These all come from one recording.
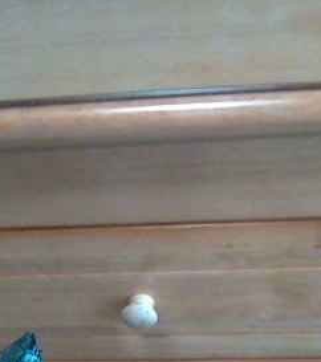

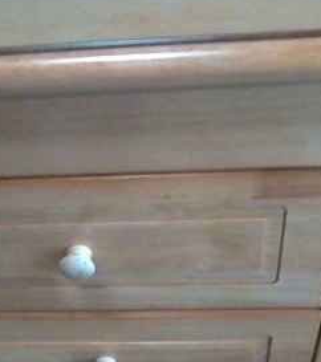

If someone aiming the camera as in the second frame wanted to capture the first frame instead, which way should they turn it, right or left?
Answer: Left
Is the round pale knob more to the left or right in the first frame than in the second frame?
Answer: Right
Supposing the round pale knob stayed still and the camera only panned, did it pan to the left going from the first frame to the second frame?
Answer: No
